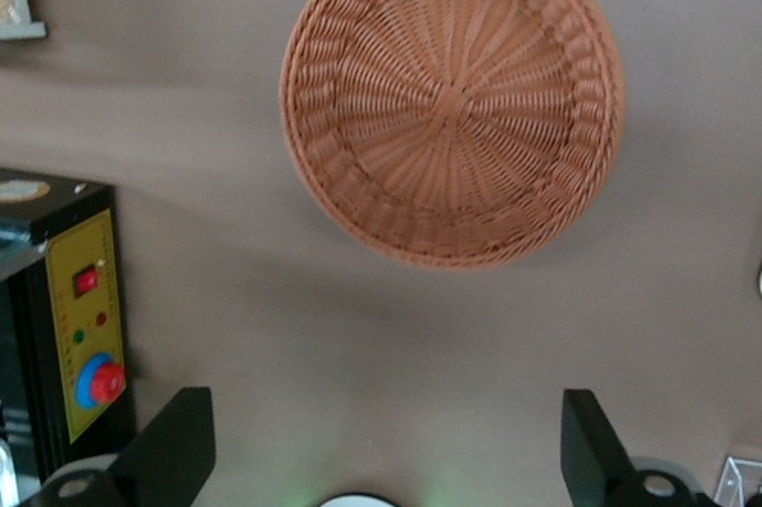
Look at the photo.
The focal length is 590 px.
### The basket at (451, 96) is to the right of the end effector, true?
Yes.

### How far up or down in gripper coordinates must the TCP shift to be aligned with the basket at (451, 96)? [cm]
8.9 up

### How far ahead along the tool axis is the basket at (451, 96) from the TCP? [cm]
40.0

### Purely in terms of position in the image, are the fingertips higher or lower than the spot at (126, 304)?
Lower.

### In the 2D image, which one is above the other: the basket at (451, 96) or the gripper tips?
The basket at (451, 96).

